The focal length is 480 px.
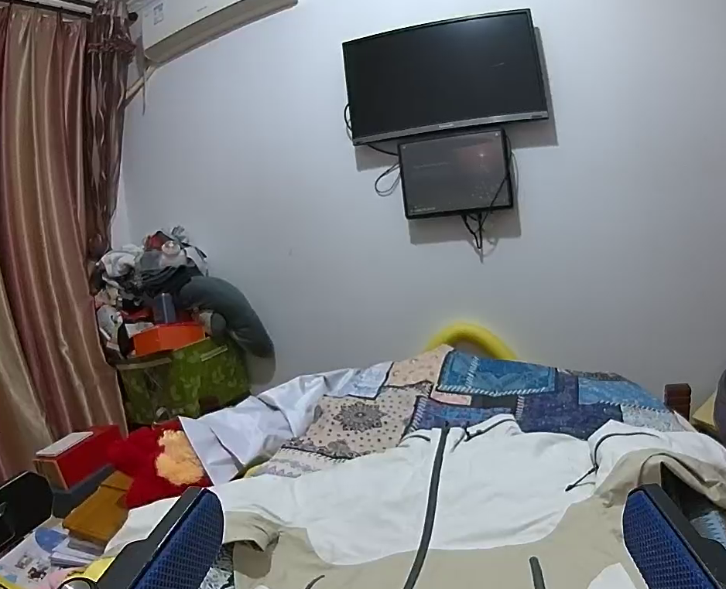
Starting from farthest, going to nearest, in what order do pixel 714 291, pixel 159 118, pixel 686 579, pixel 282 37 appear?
pixel 159 118
pixel 282 37
pixel 714 291
pixel 686 579

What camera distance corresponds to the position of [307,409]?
3.533 feet

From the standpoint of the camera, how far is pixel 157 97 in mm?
2225

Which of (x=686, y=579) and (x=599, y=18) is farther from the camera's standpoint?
(x=599, y=18)

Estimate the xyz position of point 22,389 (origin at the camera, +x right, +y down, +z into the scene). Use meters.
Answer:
(-1.427, 0.338, 1.568)

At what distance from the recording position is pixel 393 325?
1.932 m

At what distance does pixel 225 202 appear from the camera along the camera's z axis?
2.135 m

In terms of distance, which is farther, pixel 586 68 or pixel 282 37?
pixel 282 37

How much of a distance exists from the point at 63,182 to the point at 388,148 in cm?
153.1

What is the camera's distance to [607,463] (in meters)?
0.519

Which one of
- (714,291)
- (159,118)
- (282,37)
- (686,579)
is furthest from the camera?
(159,118)

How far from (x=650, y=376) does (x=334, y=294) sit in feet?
4.346

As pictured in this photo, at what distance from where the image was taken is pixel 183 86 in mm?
2154

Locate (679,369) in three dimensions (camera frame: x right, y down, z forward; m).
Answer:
(1.199, 0.264, 1.508)

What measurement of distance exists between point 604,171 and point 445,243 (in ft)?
2.178

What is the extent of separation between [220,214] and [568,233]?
4.996 ft

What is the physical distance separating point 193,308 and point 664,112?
6.606 ft

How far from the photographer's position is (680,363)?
1.503 m

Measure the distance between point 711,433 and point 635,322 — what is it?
1.707 ft

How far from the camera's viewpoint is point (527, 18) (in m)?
1.471

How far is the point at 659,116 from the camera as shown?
140.6 centimetres

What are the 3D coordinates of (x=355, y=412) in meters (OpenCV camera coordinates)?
(-0.018, 0.250, 0.993)

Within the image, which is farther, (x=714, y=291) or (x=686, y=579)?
(x=714, y=291)
